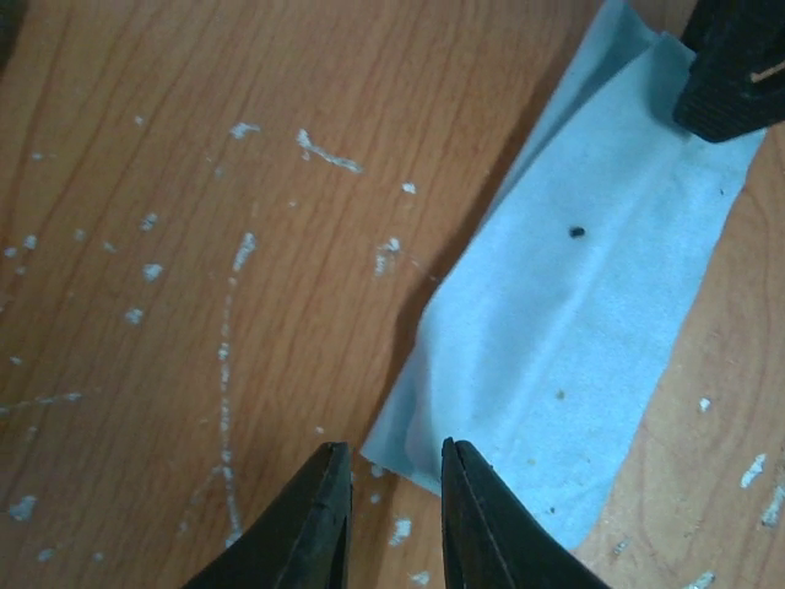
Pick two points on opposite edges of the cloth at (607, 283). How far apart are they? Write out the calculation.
Actual size ~ 6.0 cm
Edge pixels: (480, 226), (684, 318)
Apparent size = sqrt((684 - 480)**2 + (318 - 226)**2) = 224 px
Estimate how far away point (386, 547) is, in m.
0.115
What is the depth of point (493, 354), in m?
0.115
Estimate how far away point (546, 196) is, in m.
0.122
